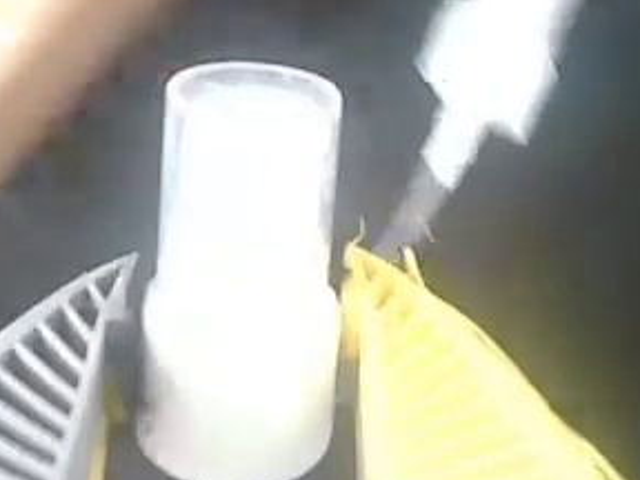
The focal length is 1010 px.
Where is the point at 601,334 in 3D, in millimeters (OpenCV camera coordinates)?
(65, 21, 241)

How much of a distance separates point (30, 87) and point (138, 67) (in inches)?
1.65

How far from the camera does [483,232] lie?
0.242 meters

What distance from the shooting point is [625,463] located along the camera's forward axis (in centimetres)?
24.2

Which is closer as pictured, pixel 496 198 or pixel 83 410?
pixel 83 410

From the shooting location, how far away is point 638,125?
0.237 m

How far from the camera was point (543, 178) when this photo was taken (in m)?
0.240

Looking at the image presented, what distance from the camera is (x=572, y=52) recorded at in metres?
0.238

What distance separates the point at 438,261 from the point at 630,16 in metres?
0.073

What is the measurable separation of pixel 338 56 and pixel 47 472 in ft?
0.541

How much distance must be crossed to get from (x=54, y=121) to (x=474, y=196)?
0.104m

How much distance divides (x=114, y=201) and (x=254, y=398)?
14.7 centimetres

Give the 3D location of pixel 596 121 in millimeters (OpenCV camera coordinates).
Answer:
(65, -28, 238)

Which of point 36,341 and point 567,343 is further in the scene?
point 567,343

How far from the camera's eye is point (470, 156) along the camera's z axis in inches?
9.51

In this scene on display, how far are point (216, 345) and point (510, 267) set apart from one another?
142 millimetres

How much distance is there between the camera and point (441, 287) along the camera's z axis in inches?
9.60

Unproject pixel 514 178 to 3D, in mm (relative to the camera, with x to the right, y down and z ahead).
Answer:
(46, -15, 241)

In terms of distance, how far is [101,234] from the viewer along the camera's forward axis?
250 mm

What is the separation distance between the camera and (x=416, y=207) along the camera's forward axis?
0.243 m
